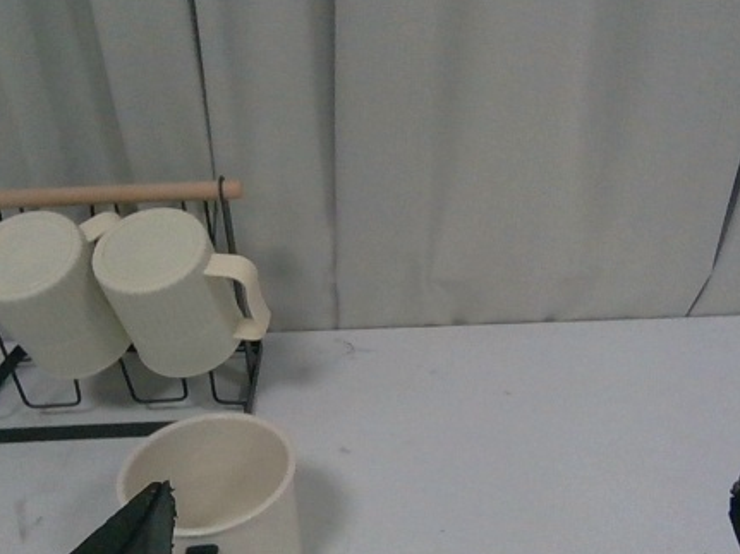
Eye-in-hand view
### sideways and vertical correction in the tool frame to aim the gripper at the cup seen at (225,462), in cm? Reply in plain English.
Aligning the claw with the cup seen at (225,462) in the gripper frame takes 10 centimetres to the left and 20 centimetres down.

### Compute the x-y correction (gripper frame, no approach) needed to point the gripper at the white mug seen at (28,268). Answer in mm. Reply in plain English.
To center the white mug seen at (28,268) on the tool axis, the gripper moves 222 millimetres to the left and 108 millimetres down.

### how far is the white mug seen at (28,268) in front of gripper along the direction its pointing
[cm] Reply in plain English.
In the gripper's forward direction, the gap from the tips to the white mug seen at (28,268) measures 31 centimetres.

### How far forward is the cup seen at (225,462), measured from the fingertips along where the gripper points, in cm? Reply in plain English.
Moving straight along its axis, the tool tip reaches the level of the cup seen at (225,462) after 24 centimetres.

